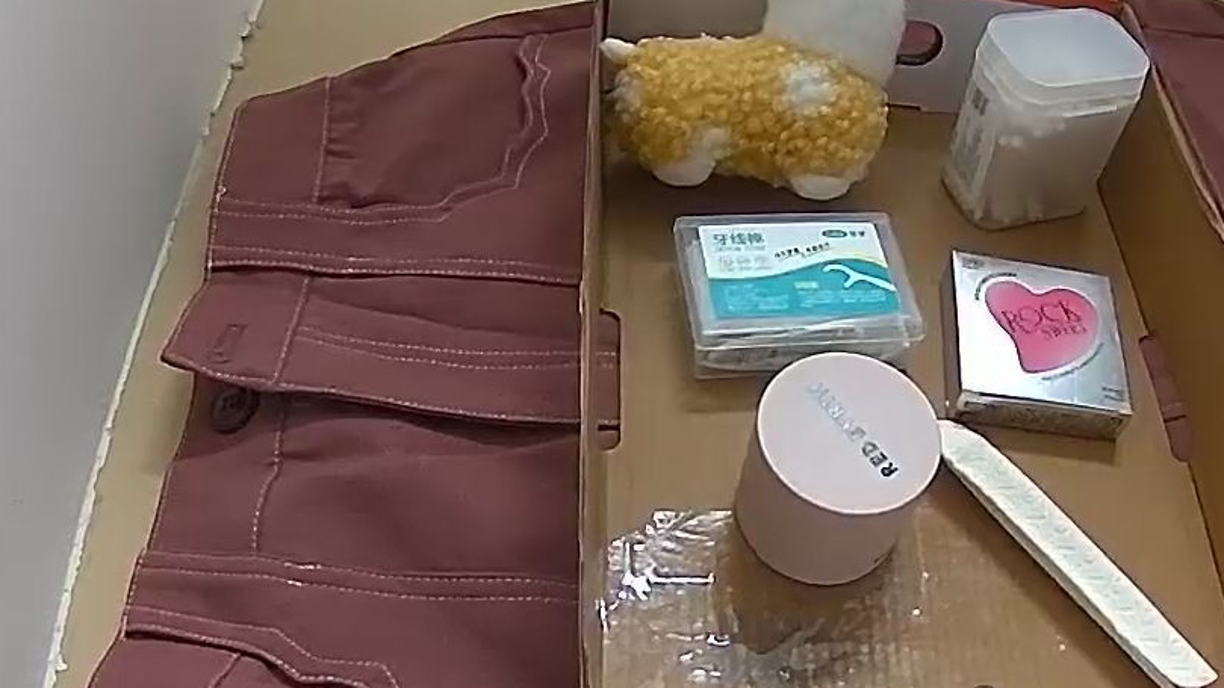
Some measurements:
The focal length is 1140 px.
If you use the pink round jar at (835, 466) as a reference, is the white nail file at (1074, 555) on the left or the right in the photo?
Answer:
right
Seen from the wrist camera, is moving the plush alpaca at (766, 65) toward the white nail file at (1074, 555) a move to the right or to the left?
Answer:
right
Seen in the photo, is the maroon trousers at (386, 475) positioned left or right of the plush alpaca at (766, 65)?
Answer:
left
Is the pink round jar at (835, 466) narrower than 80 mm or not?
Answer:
Yep.
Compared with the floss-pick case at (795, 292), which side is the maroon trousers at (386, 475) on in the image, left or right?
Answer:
left
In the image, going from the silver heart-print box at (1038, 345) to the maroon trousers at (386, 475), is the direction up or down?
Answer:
down
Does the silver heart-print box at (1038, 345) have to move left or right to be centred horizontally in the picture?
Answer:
left
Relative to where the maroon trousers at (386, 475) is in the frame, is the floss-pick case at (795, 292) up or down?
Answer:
up
